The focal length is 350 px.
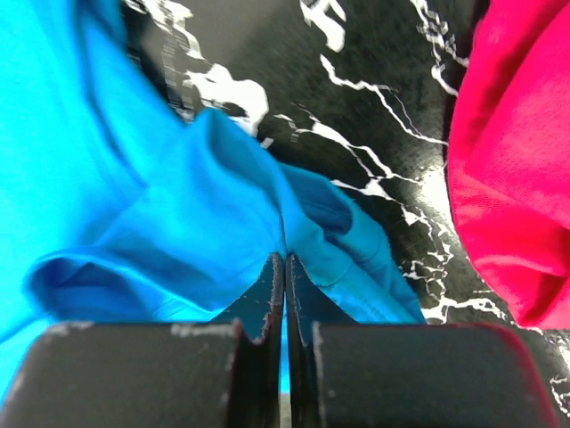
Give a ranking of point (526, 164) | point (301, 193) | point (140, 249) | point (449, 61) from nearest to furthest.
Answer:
point (526, 164) < point (449, 61) < point (301, 193) < point (140, 249)

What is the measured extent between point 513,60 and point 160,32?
0.470ft

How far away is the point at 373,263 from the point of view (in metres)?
0.153

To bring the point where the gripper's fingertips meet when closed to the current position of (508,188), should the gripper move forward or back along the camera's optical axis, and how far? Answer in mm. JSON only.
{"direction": "back", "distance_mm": 42}

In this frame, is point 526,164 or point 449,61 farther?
point 449,61

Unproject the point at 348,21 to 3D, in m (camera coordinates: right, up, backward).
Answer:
(0.024, 0.077, -0.137)

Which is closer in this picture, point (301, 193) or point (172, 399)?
point (172, 399)

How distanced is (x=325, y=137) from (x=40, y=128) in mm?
156

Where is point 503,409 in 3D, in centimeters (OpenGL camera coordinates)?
(1.8, -1.6, -2.9)

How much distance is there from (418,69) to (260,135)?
71mm

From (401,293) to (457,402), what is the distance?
136 millimetres

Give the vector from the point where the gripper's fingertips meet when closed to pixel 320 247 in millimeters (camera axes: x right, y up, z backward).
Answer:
(15, 7, 2)

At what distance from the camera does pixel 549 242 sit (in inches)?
5.05

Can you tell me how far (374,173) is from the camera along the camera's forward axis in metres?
0.152

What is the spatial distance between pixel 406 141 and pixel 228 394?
0.133 metres

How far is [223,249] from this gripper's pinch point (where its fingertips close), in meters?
0.039

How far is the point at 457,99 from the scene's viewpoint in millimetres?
122

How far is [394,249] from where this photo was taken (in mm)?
160

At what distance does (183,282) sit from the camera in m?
0.183

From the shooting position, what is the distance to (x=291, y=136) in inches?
6.18

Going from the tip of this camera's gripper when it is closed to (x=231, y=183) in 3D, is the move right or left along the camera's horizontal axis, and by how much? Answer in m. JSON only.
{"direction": "left", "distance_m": 0.024}

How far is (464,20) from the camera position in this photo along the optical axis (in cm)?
12.6

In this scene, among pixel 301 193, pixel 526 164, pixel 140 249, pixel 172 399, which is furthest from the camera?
pixel 140 249

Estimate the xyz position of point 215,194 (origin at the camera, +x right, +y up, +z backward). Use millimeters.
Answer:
(-34, 11, -163)

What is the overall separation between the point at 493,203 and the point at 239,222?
0.109 meters

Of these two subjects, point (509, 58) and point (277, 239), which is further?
point (277, 239)

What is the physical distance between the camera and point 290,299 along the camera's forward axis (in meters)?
0.098
